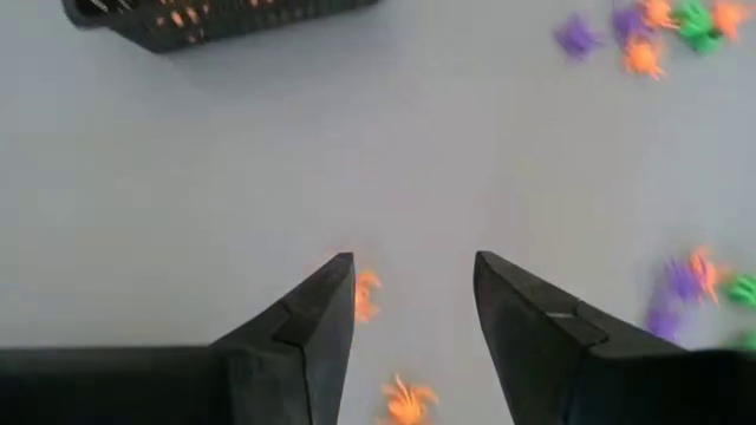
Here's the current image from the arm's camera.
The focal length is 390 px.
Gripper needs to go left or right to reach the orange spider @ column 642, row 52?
right
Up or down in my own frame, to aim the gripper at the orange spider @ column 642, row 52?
up
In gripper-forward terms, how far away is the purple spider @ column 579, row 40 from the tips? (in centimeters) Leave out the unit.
17
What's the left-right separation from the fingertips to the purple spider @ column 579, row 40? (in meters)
right: 0.12
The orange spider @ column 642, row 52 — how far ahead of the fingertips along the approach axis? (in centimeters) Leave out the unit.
18
